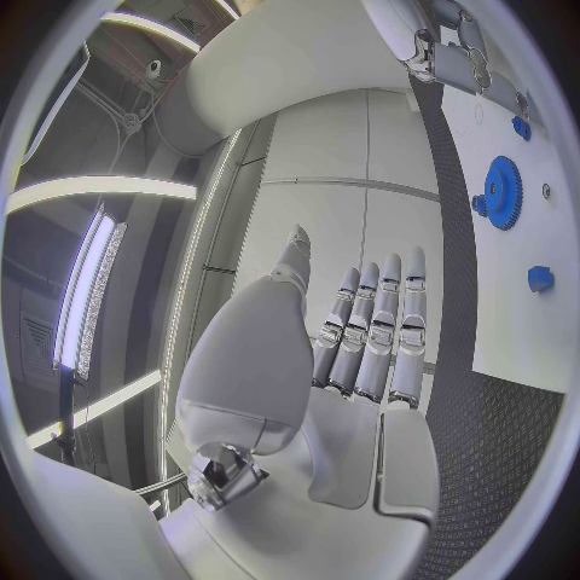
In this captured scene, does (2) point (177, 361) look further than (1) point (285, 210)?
Yes

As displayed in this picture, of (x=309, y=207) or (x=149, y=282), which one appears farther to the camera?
(x=149, y=282)

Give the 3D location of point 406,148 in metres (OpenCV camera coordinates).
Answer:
(0.753, -0.764, 0.763)

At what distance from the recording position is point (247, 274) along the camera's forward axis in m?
1.139

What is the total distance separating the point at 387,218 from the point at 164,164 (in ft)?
7.079

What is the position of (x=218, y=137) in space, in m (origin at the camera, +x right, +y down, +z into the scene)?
(-0.816, -1.371, 1.392)

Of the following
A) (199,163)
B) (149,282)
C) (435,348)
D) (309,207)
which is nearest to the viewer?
(435,348)

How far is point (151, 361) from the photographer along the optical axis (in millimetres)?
1318

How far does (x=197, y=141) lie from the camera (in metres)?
1.391

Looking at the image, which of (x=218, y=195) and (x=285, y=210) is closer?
(x=285, y=210)

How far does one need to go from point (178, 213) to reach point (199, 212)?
0.307 meters

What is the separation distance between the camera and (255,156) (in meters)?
1.669

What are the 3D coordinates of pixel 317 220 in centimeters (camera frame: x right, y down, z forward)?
(15.3, -35.7, 97.1)

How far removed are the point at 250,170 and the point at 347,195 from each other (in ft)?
4.181

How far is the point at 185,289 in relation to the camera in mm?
1480

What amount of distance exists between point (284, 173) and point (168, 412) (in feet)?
7.333

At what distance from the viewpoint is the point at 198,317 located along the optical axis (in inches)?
63.10

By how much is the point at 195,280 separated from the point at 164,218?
2.164 feet

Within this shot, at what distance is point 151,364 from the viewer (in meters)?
1.315

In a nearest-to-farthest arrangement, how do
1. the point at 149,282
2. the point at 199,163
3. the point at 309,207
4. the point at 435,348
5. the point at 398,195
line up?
the point at 435,348
the point at 398,195
the point at 309,207
the point at 149,282
the point at 199,163

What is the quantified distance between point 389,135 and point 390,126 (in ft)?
0.306

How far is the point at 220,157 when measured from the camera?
147.9cm

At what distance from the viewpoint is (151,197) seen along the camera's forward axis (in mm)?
1212
